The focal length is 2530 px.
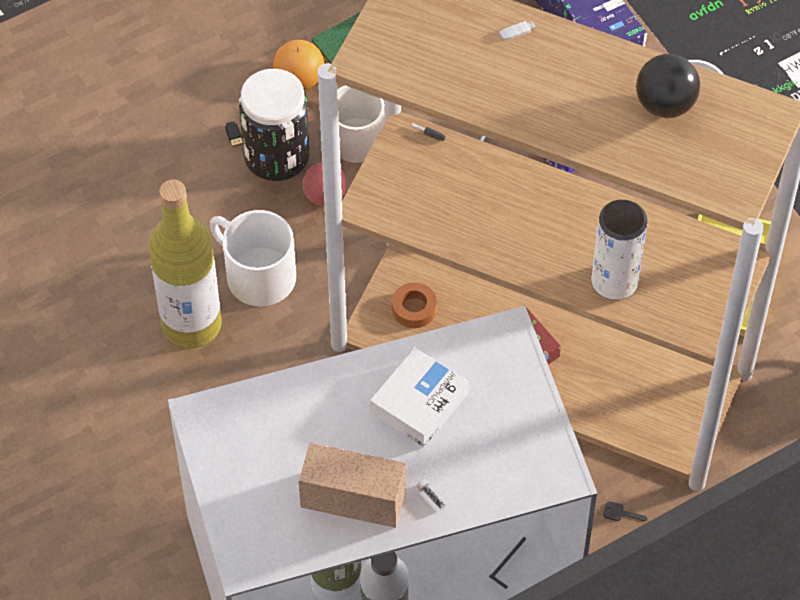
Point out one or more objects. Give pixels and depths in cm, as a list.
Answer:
- jar (274, 125): 318.5 cm
- box (352, 485): 266.6 cm

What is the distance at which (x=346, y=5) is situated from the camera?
344.0 cm

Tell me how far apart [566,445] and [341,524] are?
26.3 cm

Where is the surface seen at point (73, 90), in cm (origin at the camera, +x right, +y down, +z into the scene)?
(-43.5, -27.9, 336.7)

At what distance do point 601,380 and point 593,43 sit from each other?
574 mm

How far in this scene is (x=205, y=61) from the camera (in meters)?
3.39

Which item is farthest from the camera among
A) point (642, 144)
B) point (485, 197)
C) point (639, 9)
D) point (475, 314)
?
point (639, 9)

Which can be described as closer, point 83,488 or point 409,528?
point 409,528

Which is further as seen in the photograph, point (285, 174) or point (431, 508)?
point (285, 174)

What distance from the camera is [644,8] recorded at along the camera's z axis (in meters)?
4.44

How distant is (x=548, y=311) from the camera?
317.3cm

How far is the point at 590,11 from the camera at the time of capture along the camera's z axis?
3.35 meters

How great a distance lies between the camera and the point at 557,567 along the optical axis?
300.0 cm

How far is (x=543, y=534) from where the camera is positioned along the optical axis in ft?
9.92

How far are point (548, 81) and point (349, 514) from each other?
50.9 centimetres

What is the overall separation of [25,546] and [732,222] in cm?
97.8

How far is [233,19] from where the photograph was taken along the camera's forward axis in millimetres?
3428

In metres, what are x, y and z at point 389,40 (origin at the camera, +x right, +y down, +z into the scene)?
(-0.011, -0.276, 2.690)
